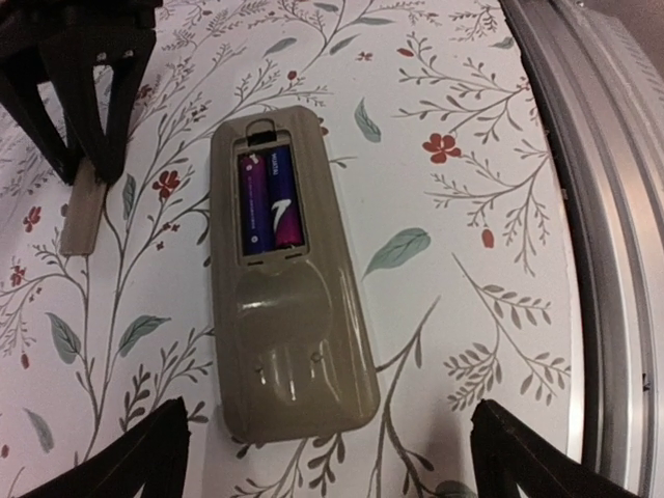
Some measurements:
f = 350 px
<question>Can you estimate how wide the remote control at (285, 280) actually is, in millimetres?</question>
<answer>roughly 47 mm</answer>
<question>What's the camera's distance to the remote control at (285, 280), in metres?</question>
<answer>roughly 0.107 m</answer>
